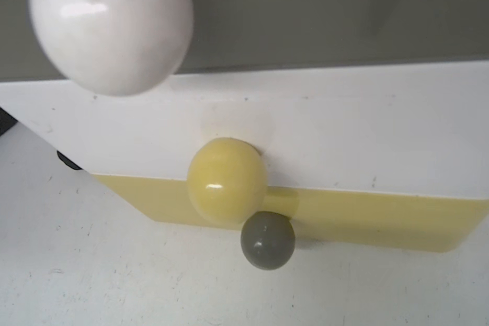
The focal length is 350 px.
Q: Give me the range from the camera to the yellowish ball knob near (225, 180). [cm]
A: 11.7cm
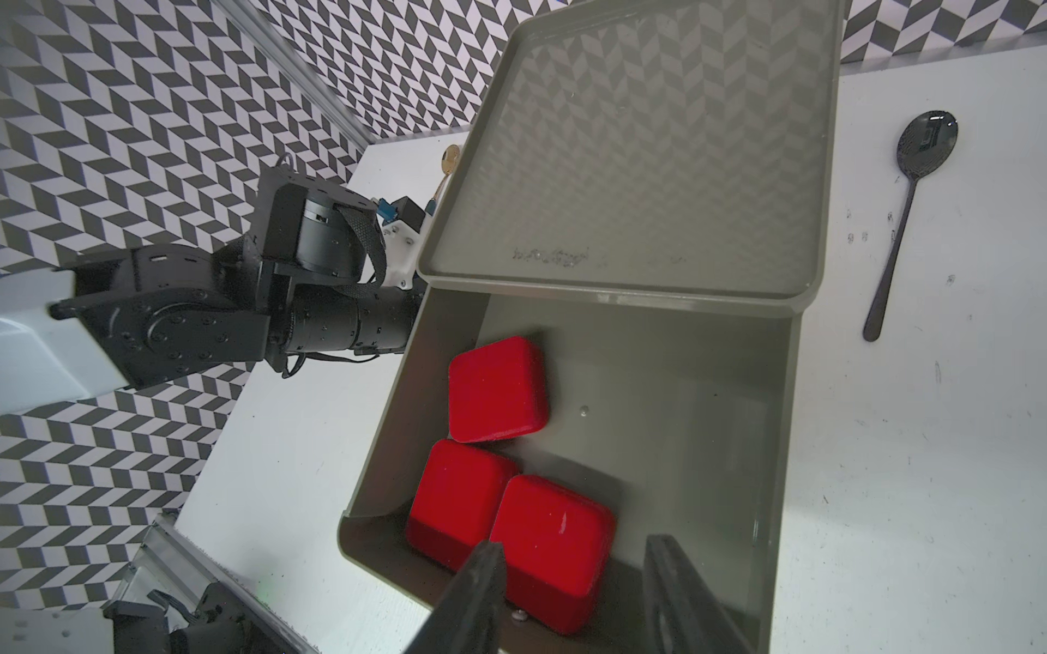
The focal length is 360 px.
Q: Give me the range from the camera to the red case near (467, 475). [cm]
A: 20.2cm
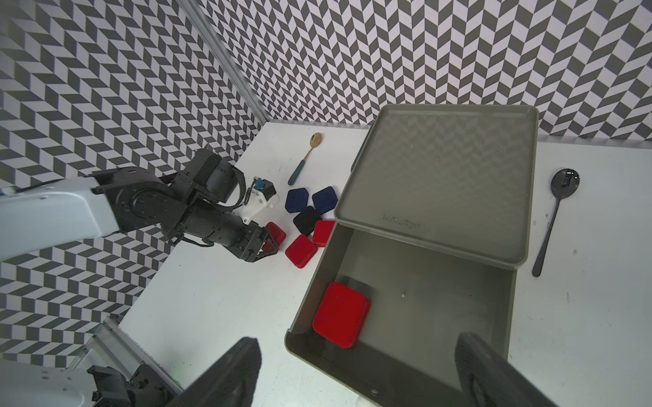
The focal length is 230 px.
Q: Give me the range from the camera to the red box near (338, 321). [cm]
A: 25.9cm
